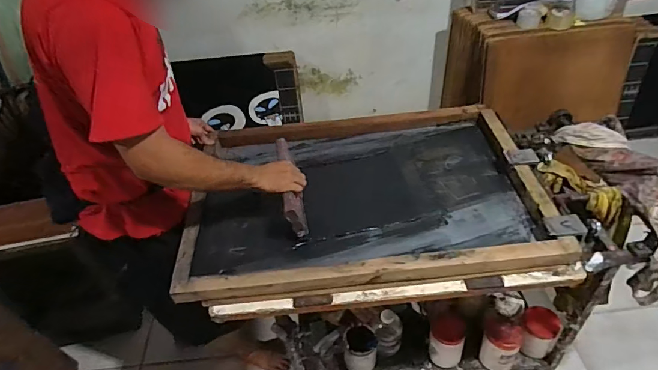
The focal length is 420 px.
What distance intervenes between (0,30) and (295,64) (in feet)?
4.08

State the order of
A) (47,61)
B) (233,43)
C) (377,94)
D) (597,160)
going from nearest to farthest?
(47,61) → (597,160) → (233,43) → (377,94)

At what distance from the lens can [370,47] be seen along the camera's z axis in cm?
225.1

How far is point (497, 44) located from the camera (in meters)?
1.70

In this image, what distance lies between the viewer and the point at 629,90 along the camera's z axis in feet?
7.08

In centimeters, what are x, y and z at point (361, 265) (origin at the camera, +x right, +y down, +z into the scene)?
(6.9, 17.1, 89.5)

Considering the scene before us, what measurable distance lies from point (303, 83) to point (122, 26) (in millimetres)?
1688

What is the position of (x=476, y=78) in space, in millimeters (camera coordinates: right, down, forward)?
(660, -477, 1872)

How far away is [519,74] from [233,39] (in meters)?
1.35

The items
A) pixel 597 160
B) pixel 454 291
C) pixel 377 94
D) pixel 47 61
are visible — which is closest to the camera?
pixel 47 61

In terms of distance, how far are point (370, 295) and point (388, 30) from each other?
1.69 meters

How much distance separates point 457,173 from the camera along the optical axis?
1.13m

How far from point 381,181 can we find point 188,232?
507mm

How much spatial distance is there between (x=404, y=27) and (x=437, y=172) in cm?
130.8

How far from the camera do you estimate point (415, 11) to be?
2.13m

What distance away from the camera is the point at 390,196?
1.09 metres

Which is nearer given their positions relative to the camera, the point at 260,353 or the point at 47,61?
the point at 47,61

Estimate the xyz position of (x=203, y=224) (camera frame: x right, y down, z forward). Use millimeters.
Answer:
(-303, 97, 1011)

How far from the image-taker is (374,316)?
140.4 cm

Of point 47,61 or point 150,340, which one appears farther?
point 150,340

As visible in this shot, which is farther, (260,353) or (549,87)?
(549,87)

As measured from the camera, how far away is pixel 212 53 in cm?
210.0

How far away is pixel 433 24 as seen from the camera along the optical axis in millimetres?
2196
